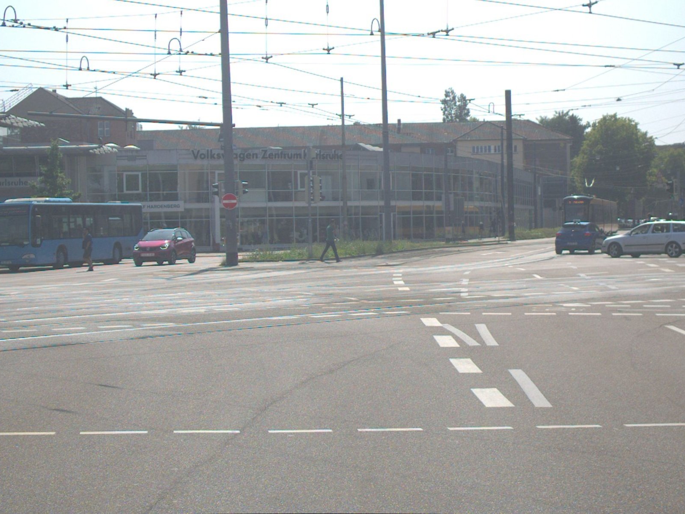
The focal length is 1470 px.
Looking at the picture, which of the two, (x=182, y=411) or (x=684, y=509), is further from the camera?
(x=182, y=411)

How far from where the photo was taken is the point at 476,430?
11.4 metres

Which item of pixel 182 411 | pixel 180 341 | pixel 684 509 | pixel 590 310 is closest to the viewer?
pixel 684 509

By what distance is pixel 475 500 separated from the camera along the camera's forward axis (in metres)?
8.42

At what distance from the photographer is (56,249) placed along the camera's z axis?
201 feet

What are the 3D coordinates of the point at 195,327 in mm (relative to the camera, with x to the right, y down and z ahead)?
(-2150, 1030, 21376)

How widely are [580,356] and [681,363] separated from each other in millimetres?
1225

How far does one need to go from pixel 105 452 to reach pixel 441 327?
1149 centimetres

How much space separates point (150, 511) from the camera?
802cm

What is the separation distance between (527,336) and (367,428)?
8.54 metres

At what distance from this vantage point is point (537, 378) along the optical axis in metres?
15.1

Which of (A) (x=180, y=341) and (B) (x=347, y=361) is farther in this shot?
(A) (x=180, y=341)

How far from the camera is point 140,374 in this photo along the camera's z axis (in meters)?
15.5

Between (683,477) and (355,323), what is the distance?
1310 cm

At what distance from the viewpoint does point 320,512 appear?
7.97m

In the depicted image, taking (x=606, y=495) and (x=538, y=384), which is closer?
(x=606, y=495)

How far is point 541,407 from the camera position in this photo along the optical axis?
508 inches

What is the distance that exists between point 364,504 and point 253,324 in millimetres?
13789

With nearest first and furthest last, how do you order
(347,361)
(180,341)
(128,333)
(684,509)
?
(684,509)
(347,361)
(180,341)
(128,333)

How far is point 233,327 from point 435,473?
12.2 meters

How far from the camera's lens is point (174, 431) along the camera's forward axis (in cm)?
1126

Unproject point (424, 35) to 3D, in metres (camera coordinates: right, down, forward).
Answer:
(1.76, -4.69, 31.31)

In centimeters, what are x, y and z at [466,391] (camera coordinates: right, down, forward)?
(120, 129, 1422)
